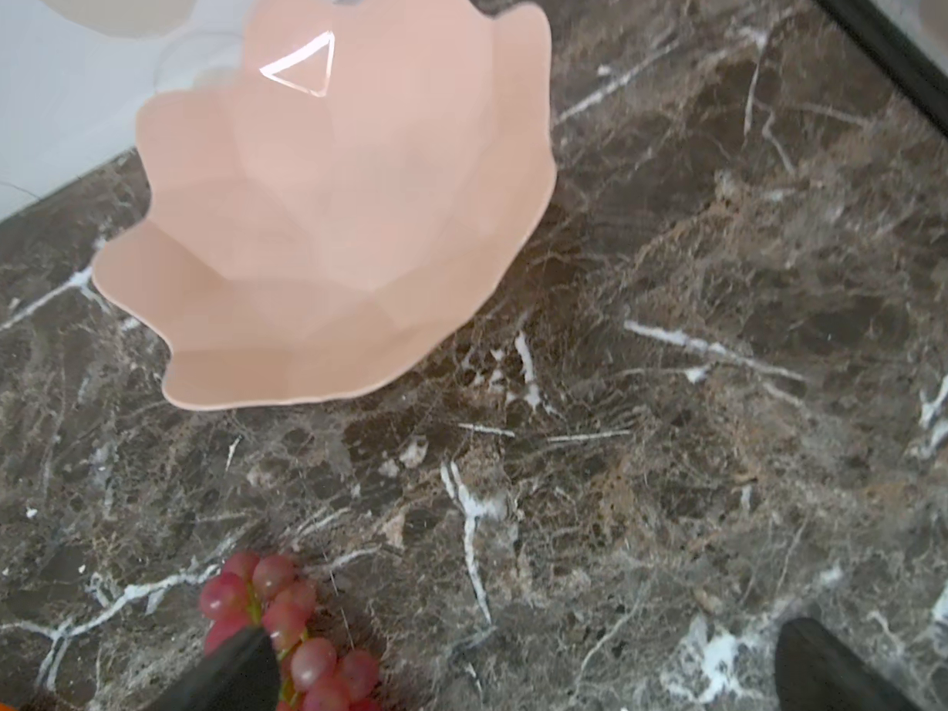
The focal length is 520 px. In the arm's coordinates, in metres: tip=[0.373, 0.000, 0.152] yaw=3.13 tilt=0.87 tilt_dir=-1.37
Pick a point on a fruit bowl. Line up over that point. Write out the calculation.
Fruit bowl: at (352, 176)
Where the gripper would land: (607, 605)
Offset right in the image ≈ -0.146 m
Offset up in the image ≈ 0.233 m
Image right, in the arm's axes = (cos(yaw), sin(yaw)) = (cos(3.13), sin(3.13)) = (-1.000, 0.012)
Image up, in the arm's axes = (-sin(yaw), cos(yaw)) = (-0.012, -1.000)
Move = offset right × image right + offset up × image up = -0.146 × (-1.000, 0.012) + 0.233 × (-0.012, -1.000) = (0.143, -0.235) m
Goal = tip + move = (0.373, 0.000) + (0.143, -0.235) = (0.516, -0.235) m
Length of the move = √(0.143² + (-0.235)²) = 0.275 m
Already lined up (within 0.02 m)? 0.275 ≥ 0.02, so no
